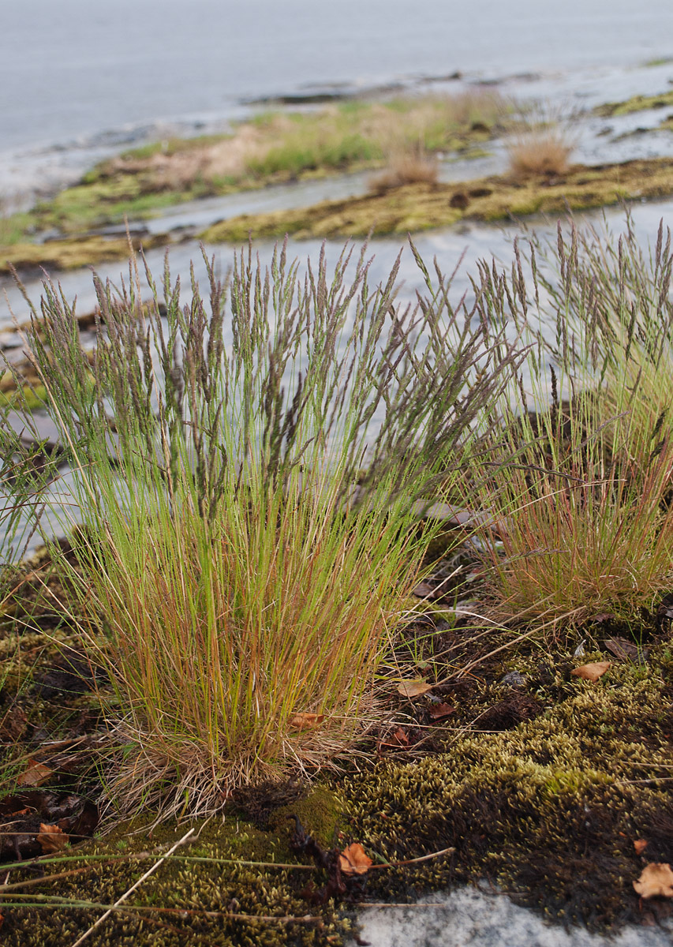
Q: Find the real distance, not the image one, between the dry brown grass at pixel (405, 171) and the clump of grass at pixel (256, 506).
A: 234.5cm
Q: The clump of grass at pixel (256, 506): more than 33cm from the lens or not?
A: yes
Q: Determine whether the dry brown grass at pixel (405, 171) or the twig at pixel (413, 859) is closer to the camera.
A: the twig
